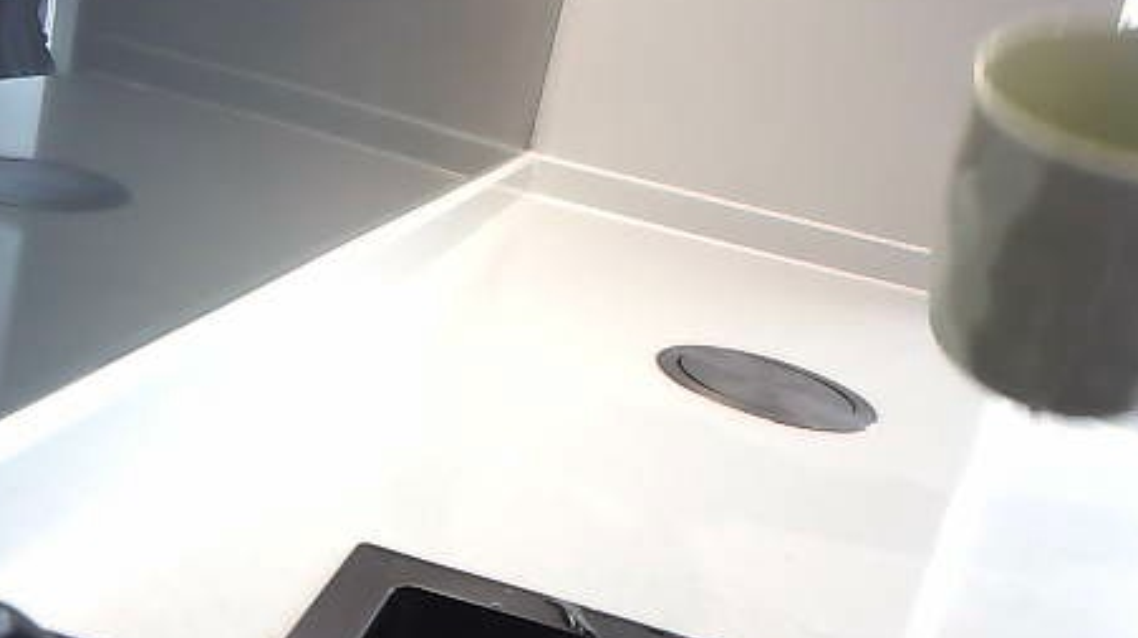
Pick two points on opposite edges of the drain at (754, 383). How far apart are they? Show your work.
Actual span ~ 16.2 cm
Endpoints: (662, 353), (870, 422)
Span in pixels = sqrt((870 - 662)**2 + (422 - 353)**2) = 219 px
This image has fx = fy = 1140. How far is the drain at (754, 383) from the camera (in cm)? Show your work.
Depth = focal length * actual span / span in pixels = 1140 * 16.2 / 219 = 84.3 cm
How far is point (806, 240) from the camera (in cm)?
134.5
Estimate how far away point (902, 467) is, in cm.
75.6
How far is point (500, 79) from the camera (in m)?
1.147
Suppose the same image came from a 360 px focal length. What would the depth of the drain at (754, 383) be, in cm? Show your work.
Depth = focal length * actual span / span in pixels = 360 * 16.2 / 219 = 26.6 cm
